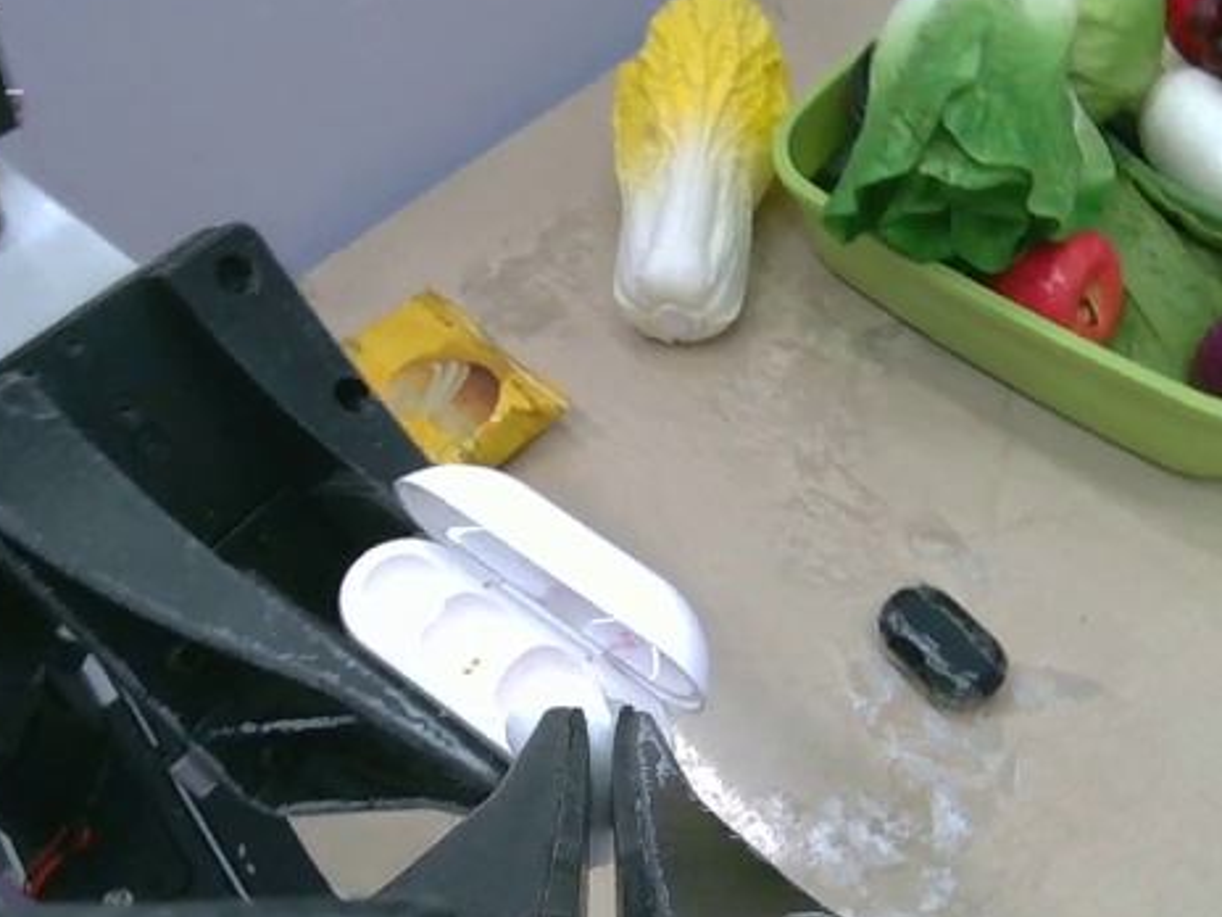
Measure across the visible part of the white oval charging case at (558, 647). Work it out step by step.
Physical size ≈ 5.9 cm
Opposite edges: (398, 541), (668, 721)
Apparent size = √((668 − 398)² + (721 − 541)²) = 324 px
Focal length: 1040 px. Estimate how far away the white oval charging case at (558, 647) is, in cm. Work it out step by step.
Depth = focal length × physical size / apparent size = 1040 × 5.9 / 324 = 18.9 cm
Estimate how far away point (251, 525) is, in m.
0.218
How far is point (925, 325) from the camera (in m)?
0.585
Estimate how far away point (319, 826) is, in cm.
52.1
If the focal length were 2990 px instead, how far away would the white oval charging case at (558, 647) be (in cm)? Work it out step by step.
Depth = focal length × physical size / apparent size = 2990 × 5.9 / 324 = 54.4 cm
